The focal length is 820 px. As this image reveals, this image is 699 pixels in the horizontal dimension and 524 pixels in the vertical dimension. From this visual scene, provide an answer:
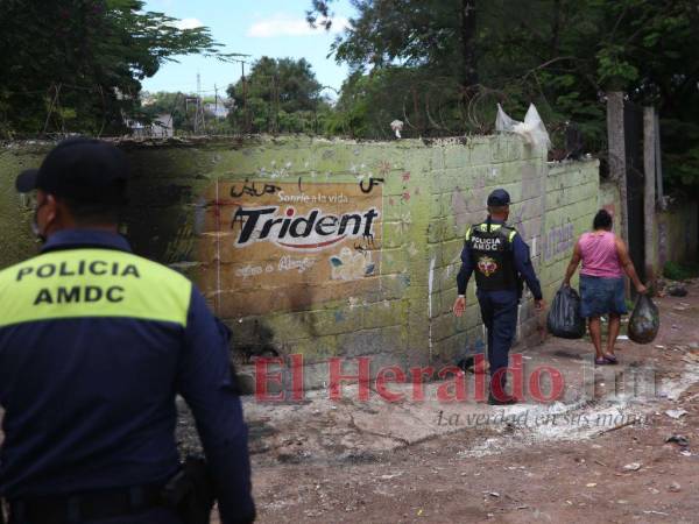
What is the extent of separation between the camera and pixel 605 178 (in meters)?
12.1

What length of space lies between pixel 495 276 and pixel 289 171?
71.1 inches

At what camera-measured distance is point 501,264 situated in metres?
6.43

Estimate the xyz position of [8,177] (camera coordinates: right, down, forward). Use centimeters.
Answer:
(-217, -54, 523)

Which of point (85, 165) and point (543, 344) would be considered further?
point (543, 344)

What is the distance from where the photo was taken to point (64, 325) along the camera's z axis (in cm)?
190

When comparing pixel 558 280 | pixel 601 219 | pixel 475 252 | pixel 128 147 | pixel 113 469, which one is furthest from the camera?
pixel 558 280

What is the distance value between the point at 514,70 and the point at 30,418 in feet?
44.3

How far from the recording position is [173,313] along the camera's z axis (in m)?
1.97

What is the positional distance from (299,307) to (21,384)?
4.44 m

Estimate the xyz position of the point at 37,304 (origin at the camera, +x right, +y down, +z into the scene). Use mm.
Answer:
(-725, 99, 1914)

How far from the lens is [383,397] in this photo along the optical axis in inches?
252

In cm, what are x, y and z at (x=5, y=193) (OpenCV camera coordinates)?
(-219, -43, 524)

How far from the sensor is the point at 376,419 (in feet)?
19.6

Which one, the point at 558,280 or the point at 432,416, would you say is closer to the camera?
the point at 432,416

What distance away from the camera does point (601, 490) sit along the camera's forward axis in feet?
16.3

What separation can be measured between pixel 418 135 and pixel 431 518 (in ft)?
12.2

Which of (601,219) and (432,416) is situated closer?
(432,416)

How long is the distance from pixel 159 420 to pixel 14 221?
3763 mm

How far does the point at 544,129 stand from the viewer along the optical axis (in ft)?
28.8

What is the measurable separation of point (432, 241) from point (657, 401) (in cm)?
239

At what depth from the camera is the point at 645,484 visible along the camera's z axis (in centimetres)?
508

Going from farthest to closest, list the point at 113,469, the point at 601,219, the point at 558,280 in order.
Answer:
the point at 558,280, the point at 601,219, the point at 113,469
